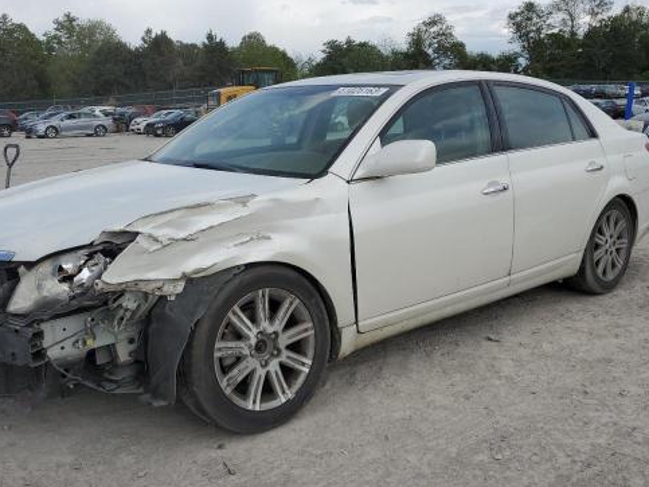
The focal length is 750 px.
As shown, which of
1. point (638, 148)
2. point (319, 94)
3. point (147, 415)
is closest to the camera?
point (147, 415)

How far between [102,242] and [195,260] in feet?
1.32

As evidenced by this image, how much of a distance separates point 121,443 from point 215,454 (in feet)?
1.54

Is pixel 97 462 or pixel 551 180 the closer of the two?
pixel 97 462

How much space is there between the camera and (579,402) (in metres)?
3.75

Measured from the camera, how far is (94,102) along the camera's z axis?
61.0 meters

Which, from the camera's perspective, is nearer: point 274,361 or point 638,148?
point 274,361

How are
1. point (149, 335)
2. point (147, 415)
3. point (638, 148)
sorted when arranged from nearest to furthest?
point (149, 335) < point (147, 415) < point (638, 148)

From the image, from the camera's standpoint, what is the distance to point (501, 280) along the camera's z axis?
179 inches

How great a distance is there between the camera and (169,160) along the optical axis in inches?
178

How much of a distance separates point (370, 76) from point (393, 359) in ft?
5.79

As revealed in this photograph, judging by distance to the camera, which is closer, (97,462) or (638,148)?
(97,462)

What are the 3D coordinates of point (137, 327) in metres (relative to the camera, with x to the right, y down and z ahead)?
(-0.80, 0.36, 3.21)

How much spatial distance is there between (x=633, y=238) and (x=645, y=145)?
0.74m

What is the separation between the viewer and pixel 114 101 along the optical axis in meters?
60.1

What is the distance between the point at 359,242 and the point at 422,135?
86cm

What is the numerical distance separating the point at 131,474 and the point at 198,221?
111 centimetres

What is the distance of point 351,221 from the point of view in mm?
3686

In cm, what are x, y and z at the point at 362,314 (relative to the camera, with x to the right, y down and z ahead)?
(19, 36, 379)

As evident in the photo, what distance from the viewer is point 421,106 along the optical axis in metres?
4.22

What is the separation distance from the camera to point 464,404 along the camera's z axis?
3.77 metres

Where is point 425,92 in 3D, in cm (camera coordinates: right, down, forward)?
(58, -86, 428)

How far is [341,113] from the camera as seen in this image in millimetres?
4179
